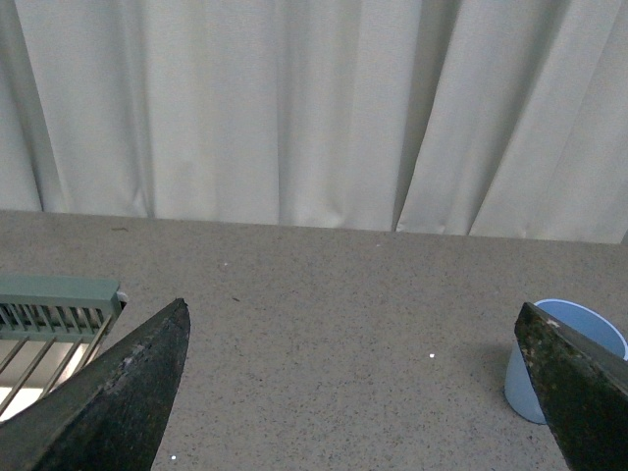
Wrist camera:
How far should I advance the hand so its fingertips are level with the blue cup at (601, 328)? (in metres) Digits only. 0.194
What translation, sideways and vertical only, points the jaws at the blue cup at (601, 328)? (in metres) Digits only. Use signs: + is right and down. [0.259, 0.181]
